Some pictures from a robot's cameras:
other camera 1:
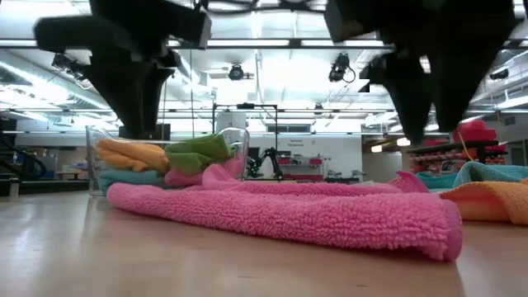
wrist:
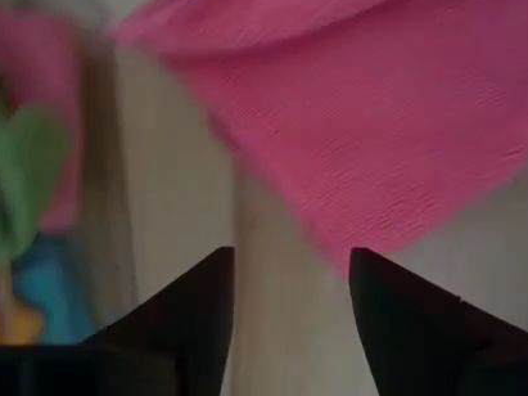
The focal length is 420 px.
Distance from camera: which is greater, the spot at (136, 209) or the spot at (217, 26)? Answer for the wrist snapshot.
Looks like the spot at (136, 209).

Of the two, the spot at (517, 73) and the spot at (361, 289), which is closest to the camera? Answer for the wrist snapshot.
That's the spot at (361, 289).

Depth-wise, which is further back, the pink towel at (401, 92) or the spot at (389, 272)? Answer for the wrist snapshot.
The pink towel at (401, 92), by depth.

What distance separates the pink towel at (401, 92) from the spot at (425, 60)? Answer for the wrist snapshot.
Roughly 0.014 metres in a straight line.

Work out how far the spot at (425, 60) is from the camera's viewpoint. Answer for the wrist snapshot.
0.155 metres or so.

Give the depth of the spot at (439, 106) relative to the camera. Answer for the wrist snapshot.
Around 0.158 metres.

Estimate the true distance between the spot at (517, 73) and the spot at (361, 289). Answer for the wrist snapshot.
Close to 0.107 metres.

